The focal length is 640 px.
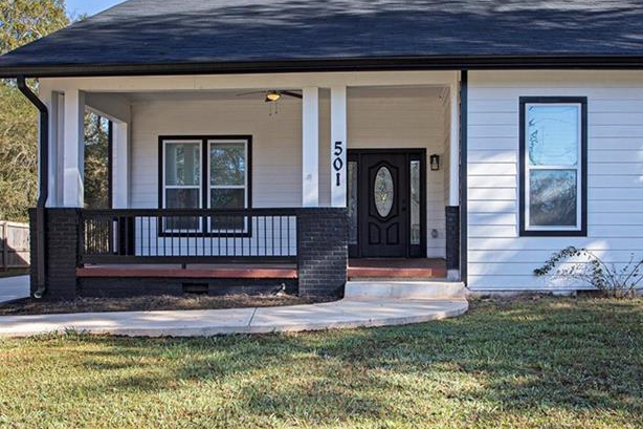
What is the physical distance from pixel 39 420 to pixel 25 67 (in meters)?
6.10

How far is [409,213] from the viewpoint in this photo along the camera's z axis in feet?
38.8

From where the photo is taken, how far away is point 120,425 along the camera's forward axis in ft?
11.5

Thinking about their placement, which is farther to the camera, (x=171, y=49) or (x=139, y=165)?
(x=139, y=165)

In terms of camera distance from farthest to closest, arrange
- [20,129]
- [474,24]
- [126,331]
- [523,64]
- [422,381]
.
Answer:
[20,129] > [474,24] > [523,64] > [126,331] > [422,381]

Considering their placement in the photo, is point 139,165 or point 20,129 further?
point 20,129

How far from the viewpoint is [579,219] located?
8.40 meters

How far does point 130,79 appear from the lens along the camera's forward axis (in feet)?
29.2

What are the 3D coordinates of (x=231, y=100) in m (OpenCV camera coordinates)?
(-1.57, -2.02, 11.59)

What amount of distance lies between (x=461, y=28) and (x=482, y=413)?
719 centimetres

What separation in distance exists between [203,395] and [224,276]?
15.7 feet

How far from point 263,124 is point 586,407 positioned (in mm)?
8990

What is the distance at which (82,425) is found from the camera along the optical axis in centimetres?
353

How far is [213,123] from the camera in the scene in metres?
11.8

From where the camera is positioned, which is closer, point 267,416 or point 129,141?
point 267,416

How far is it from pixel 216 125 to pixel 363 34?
3.57 m

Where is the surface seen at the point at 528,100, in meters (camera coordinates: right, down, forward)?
(2.77, -1.52, 8.47)

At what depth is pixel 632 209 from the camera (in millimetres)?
8323

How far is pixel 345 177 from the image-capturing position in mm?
8713

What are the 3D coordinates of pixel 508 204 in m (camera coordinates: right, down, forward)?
(2.50, -0.14, 8.43)

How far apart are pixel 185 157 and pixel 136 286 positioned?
3575 mm

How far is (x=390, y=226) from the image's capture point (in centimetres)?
1190

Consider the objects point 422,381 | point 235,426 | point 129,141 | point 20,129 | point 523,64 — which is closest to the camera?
point 235,426
